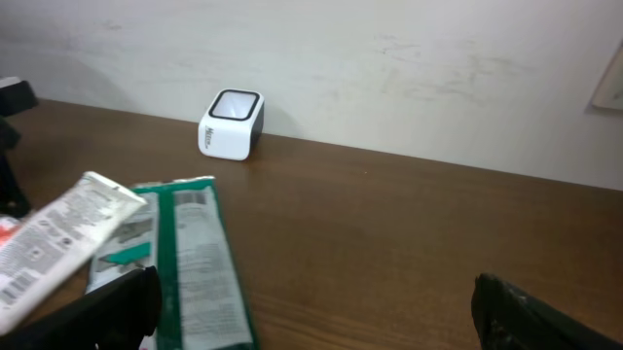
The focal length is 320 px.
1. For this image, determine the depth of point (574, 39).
469 millimetres
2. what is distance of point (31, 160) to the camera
486 millimetres
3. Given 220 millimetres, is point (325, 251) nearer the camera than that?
No
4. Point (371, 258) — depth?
359 millimetres
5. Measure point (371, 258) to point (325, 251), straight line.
52 millimetres
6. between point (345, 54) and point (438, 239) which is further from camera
Point (345, 54)
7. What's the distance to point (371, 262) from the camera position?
353 millimetres
